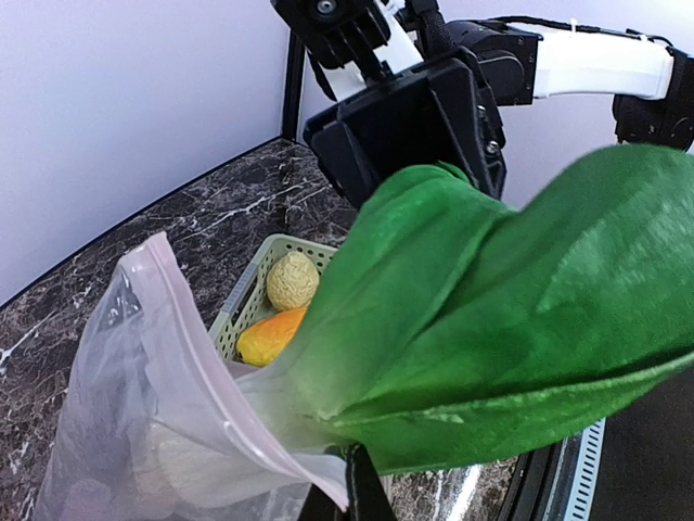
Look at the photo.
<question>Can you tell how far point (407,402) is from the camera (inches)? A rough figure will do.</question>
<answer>Close to 3 inches.</answer>
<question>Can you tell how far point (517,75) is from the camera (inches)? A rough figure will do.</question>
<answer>Close to 8 inches.</answer>
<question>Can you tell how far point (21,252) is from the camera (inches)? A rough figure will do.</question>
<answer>Close to 17 inches.</answer>
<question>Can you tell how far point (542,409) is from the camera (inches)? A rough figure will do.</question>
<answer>Close to 3 inches.</answer>
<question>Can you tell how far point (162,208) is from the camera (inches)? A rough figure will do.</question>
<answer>Close to 25 inches.</answer>
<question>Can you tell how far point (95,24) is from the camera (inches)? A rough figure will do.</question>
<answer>Close to 15 inches.</answer>
